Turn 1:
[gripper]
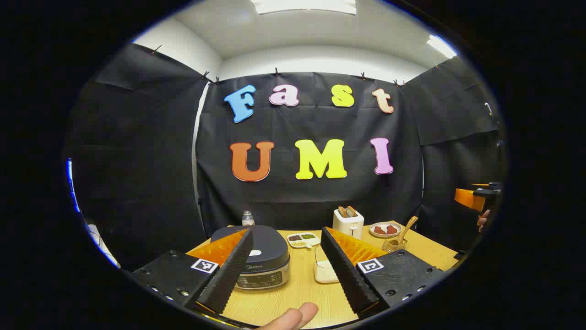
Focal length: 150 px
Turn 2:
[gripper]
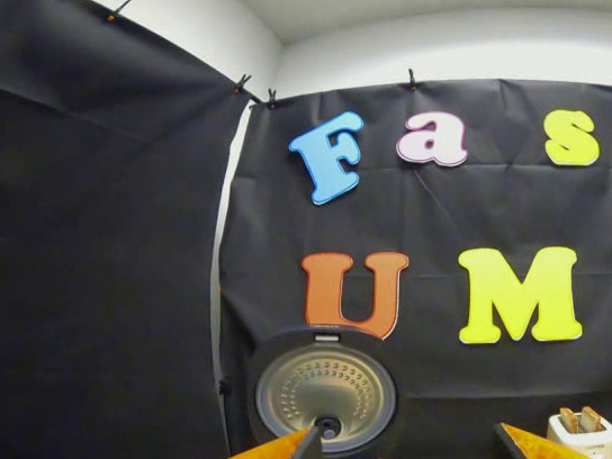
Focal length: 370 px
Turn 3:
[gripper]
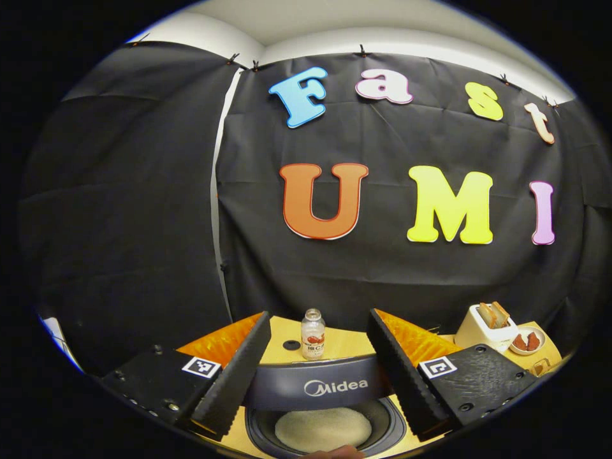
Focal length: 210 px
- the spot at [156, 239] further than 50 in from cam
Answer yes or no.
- no
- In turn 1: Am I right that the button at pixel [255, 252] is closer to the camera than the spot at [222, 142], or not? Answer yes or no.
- yes
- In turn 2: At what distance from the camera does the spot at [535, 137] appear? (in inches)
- 35.9 in
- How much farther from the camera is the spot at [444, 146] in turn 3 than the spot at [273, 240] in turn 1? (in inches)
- 7.4 in
